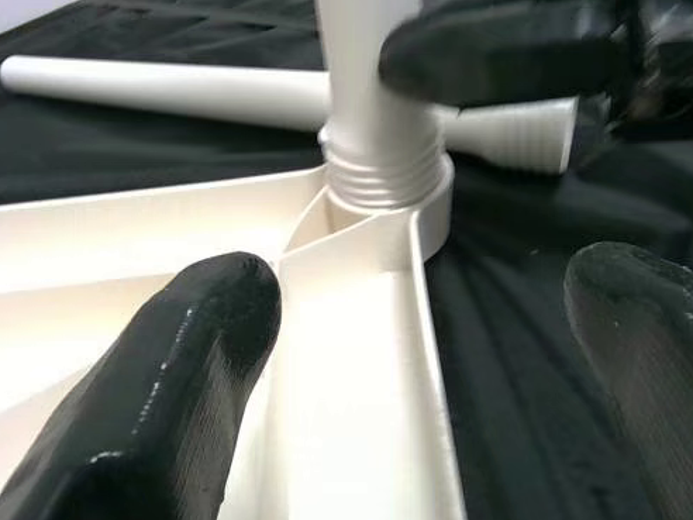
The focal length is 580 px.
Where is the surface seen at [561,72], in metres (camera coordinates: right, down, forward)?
(0.063, -0.055, 0.163)

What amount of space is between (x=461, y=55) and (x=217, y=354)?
13.7 centimetres

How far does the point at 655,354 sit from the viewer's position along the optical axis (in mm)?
73

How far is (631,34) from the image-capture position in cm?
15.2

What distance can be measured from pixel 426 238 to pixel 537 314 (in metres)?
0.054

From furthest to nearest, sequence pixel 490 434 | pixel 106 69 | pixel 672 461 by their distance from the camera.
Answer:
1. pixel 106 69
2. pixel 490 434
3. pixel 672 461

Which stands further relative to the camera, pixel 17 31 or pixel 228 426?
pixel 17 31

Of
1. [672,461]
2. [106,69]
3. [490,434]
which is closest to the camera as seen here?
[672,461]

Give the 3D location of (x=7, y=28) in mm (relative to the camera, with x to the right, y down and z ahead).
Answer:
(-292, -199, 497)

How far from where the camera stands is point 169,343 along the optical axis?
67mm

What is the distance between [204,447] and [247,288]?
0.086 ft

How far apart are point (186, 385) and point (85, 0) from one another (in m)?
0.603

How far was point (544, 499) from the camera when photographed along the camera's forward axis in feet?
0.552

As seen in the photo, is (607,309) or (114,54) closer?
(607,309)

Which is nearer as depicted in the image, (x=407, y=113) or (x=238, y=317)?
(x=238, y=317)

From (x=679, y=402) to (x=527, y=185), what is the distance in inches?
8.71

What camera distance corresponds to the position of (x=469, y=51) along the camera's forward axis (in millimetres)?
171

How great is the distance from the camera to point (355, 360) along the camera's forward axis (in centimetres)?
21.1

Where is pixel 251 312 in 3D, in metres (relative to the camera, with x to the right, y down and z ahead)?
(-0.014, 0.008, 0.087)

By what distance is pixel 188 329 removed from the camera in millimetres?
70

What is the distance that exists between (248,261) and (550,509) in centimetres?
12.6

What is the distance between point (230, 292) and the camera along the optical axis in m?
0.082

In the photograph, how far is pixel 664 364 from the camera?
71mm
